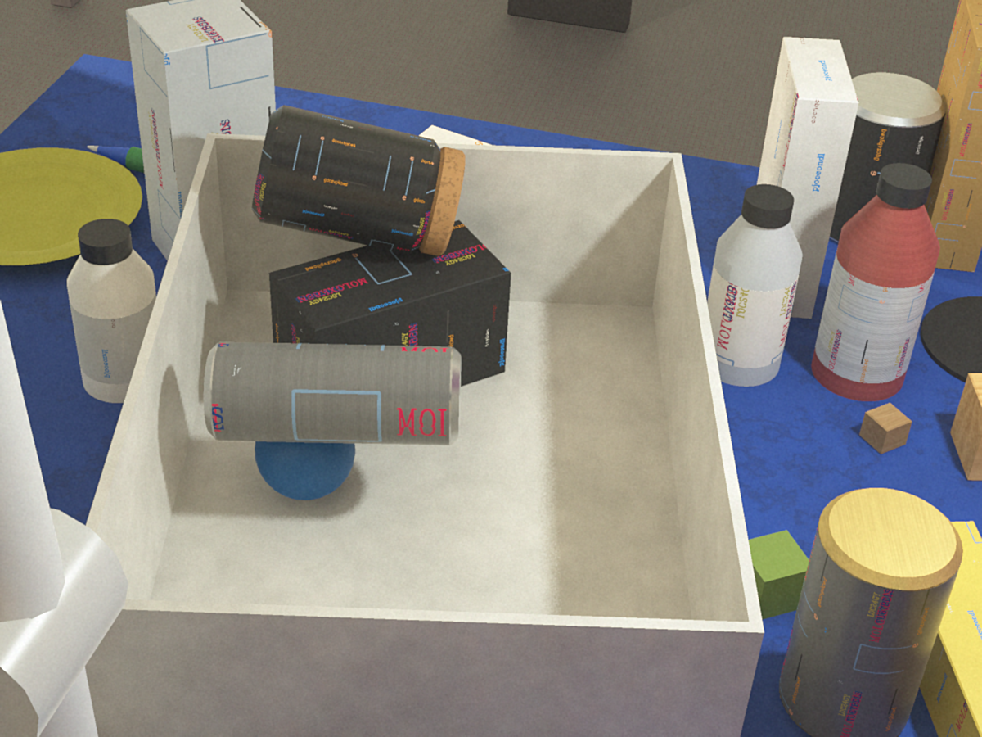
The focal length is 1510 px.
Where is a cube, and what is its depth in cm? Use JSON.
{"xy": [885, 428], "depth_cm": 91.2}
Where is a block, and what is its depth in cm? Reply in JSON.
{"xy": [777, 572], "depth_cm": 79.9}
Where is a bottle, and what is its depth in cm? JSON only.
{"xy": [109, 307], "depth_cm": 88.5}
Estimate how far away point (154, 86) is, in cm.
95.3
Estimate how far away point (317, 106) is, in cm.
123.0
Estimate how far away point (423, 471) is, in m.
0.889
